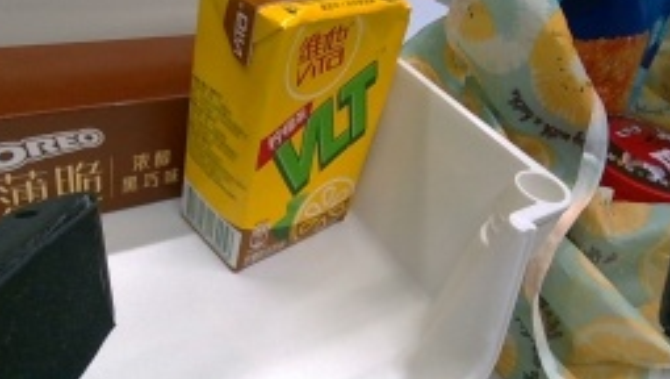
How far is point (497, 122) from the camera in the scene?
0.747ft

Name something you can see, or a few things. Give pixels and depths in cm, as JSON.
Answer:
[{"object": "waxy yellow drink carton", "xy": [300, 111], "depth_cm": 20.0}, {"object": "rigid white bin", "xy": [450, 293], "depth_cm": 19.9}]

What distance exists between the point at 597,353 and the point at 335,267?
0.354 ft

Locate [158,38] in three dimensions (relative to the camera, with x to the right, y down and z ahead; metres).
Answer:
(-0.078, -0.067, 0.257)

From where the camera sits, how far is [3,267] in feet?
0.23

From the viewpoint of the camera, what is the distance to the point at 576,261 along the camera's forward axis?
19.4cm

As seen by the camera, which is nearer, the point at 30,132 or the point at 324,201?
the point at 30,132

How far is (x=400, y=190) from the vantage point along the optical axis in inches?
9.45

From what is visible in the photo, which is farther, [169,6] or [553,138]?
[169,6]

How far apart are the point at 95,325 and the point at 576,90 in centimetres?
18.3

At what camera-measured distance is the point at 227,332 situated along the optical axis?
8.21 inches

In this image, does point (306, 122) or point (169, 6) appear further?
point (169, 6)

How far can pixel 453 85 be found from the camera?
0.25 m

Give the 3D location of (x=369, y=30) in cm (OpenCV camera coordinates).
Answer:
(1.2, -5.5, 19.9)

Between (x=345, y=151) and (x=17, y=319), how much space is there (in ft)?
0.56

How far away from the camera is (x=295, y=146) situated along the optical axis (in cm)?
20.9

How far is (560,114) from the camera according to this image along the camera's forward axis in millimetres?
213

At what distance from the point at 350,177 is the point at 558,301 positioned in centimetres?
9.8
